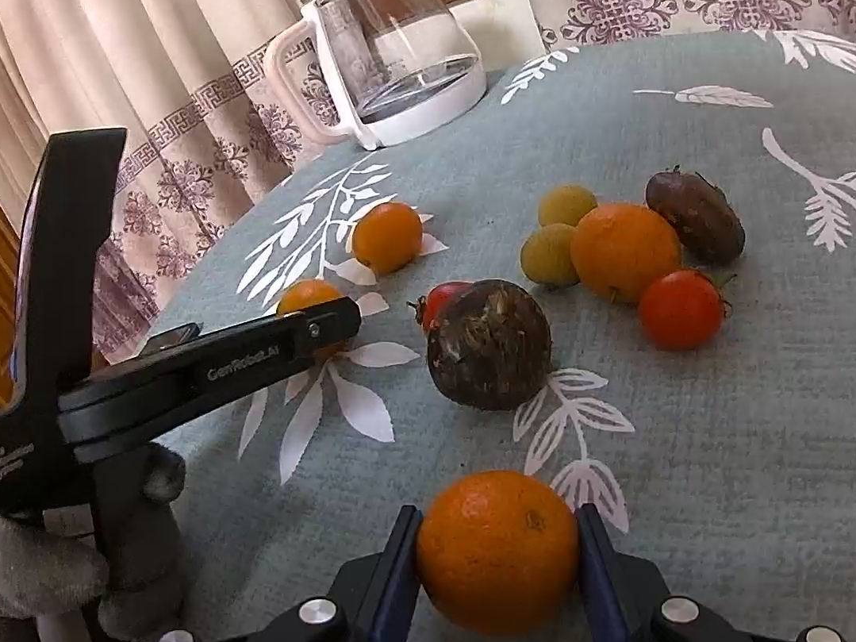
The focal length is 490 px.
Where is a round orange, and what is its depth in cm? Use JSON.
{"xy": [496, 544], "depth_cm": 9.9}
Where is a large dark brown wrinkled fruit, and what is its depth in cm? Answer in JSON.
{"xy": [492, 337], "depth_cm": 15.1}
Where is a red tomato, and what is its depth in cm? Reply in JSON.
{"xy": [681, 308], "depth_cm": 14.3}
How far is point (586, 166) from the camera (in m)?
0.25
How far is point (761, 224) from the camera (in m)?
0.18
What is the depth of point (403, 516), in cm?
11.3
